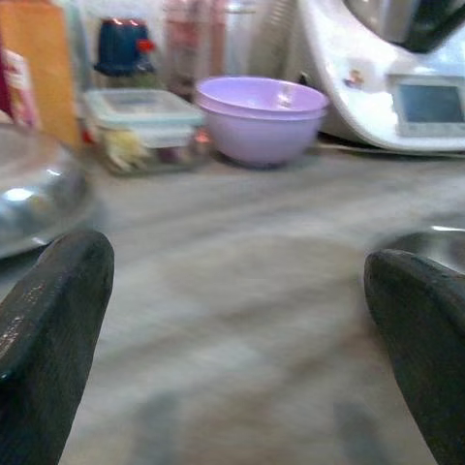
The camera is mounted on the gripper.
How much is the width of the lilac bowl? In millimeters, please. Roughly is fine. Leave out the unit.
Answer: 120
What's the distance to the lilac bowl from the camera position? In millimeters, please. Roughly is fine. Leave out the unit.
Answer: 380
